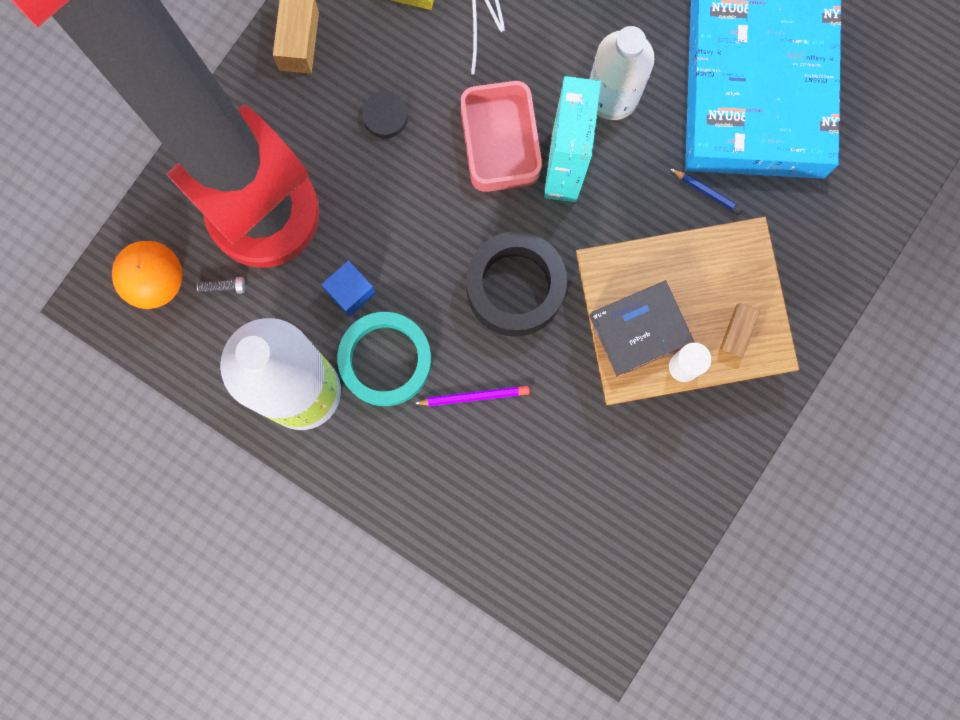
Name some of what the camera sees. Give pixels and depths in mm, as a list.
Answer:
- box (572, 138): 1210 mm

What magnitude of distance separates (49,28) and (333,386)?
4.307 ft

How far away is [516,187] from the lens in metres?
1.386

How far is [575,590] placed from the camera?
1.326 meters

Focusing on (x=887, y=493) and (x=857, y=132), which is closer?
(x=857, y=132)

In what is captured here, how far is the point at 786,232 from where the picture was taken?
1382mm

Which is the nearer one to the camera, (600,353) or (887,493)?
(600,353)

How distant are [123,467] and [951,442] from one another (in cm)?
147.3

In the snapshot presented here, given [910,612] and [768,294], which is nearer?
[768,294]

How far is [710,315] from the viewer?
4.284 feet

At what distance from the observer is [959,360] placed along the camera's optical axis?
2.158 metres

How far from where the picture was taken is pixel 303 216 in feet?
4.410

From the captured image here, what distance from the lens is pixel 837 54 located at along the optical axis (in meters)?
1.352

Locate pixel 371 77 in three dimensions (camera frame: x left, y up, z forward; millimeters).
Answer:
(127, 331, 1403)

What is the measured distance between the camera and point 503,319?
131.7 centimetres

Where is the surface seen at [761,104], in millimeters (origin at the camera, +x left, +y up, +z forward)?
(-316, 286, 1343)

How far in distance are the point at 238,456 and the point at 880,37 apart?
127.2 centimetres

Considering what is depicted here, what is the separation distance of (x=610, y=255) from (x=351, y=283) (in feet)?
0.943
